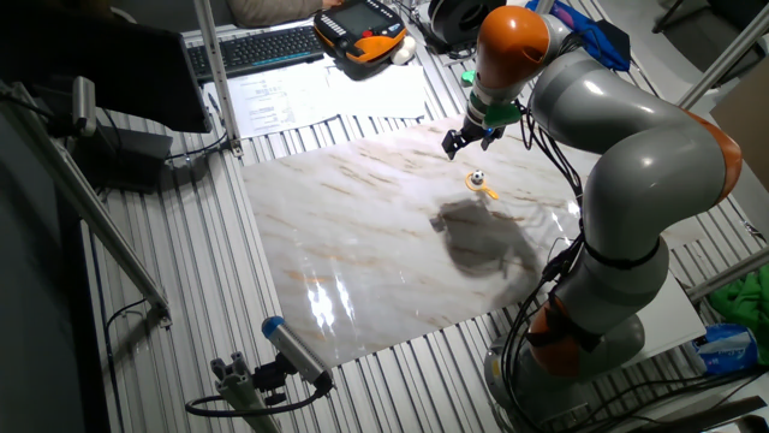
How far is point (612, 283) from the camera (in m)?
0.844
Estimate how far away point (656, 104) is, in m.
0.800
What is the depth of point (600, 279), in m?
0.857
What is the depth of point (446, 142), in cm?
127.9
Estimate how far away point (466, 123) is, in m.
1.219
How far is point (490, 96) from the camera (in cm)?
108.7
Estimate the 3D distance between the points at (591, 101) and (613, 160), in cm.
13.6
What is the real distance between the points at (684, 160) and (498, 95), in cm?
43.9
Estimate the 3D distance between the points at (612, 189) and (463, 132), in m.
0.560
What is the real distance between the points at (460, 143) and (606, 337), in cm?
54.8
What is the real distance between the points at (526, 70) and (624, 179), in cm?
36.5
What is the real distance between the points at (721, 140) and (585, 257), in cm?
25.7
